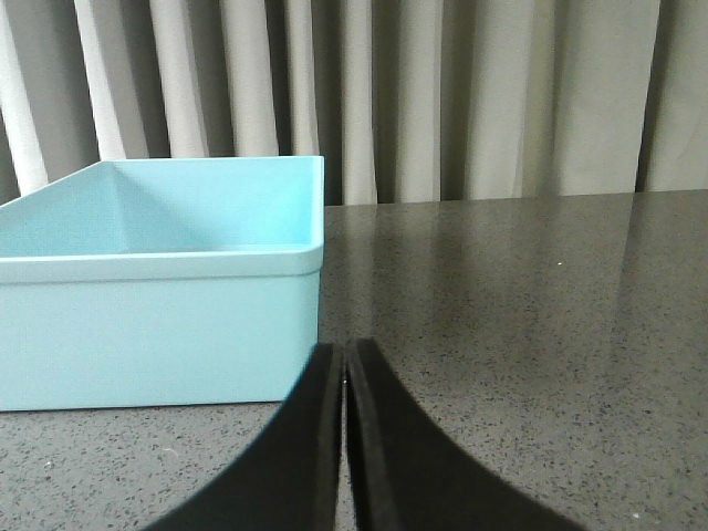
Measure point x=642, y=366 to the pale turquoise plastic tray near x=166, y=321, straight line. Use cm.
Around 30.5 cm.
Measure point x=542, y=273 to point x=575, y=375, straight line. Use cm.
Around 17.9 cm.
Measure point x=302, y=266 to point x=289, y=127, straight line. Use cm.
Around 50.3 cm.
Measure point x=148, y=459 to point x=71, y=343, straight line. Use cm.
Around 7.8 cm.
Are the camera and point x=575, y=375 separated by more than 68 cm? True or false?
False.
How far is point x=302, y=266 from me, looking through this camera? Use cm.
Around 29.3 cm.
